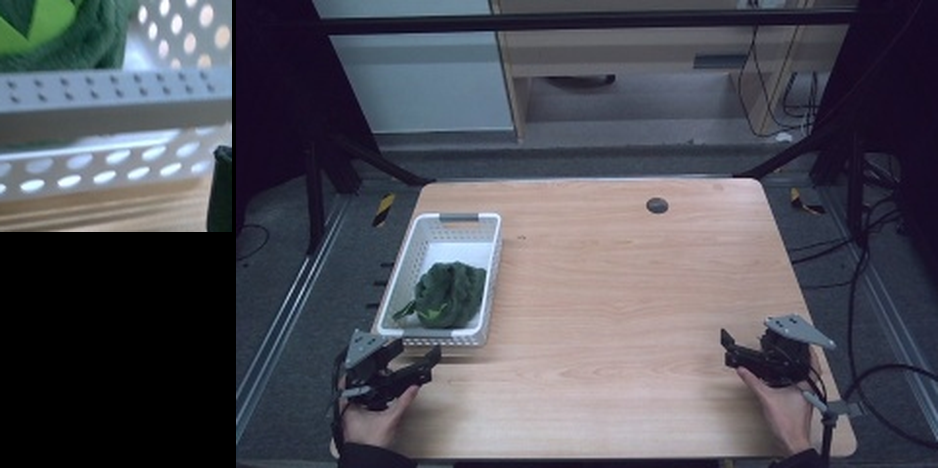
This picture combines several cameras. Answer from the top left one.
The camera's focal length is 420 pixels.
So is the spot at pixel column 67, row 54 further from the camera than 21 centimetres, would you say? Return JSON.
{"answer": false}
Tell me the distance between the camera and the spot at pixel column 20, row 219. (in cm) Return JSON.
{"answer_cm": 15.6}
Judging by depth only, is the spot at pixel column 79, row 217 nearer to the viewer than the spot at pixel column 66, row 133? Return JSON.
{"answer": false}
